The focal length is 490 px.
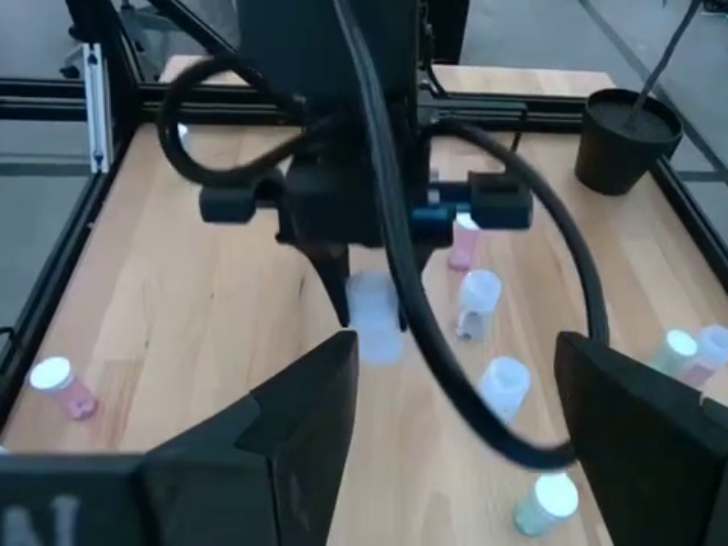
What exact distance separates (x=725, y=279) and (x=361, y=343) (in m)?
0.468

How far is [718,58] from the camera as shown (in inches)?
111.86

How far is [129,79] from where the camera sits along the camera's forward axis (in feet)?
2.185

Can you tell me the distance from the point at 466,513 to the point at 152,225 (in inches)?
17.69

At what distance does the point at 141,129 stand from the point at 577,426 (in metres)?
0.729

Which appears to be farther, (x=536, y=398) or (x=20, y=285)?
(x=20, y=285)

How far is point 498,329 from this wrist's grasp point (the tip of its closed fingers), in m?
0.379

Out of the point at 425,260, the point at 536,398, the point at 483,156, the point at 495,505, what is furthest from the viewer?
the point at 483,156

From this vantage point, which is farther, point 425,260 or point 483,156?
point 483,156

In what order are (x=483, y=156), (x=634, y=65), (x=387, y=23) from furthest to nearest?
(x=634, y=65)
(x=483, y=156)
(x=387, y=23)

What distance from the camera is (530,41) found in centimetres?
272.8

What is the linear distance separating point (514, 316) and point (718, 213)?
1.948 metres

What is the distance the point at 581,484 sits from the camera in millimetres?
366

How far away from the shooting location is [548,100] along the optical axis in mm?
746

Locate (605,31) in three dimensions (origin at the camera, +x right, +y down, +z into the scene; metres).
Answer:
(1.472, -1.473, 2.865)

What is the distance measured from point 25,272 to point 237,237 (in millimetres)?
1263

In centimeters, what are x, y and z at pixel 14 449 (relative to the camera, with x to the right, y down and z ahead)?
(-27.6, 14.0, 41.4)

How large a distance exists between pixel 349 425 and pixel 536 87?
2.760 feet

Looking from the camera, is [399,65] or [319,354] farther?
[399,65]

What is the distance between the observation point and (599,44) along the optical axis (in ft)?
9.032

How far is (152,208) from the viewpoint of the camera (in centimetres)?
59.6

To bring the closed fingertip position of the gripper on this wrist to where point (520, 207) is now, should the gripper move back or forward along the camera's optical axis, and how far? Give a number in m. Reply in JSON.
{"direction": "forward", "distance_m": 0.141}

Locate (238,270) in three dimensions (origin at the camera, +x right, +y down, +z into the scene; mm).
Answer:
(-131, -3, 537)

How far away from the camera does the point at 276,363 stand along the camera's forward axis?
18.31 inches

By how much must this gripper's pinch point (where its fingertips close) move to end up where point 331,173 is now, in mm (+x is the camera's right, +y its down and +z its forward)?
(-33, -60, 103)

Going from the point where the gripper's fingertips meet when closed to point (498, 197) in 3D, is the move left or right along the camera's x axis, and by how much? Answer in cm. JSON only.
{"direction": "right", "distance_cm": 5.0}

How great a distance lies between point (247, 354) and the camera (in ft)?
1.549
